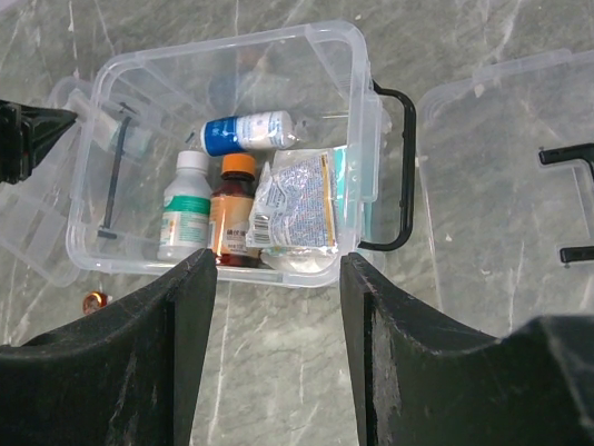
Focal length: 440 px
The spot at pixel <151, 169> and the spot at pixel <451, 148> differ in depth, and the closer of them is the spot at pixel <451, 148>.
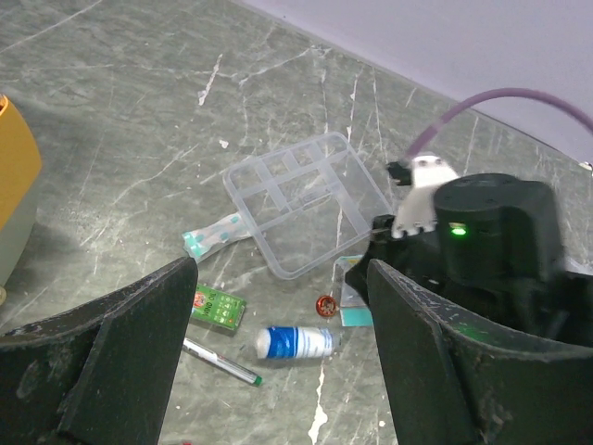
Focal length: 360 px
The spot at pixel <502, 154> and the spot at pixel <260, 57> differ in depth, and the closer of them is the spot at pixel <260, 57>.
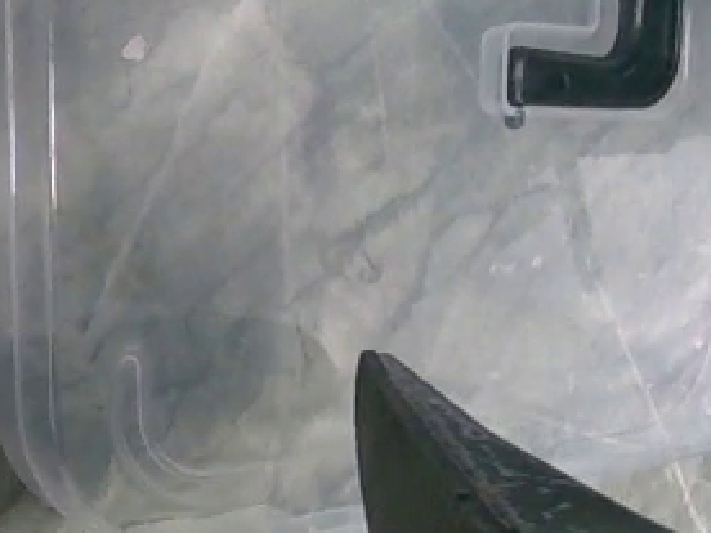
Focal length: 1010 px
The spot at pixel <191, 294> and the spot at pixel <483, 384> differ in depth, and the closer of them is the spot at pixel <191, 294>.
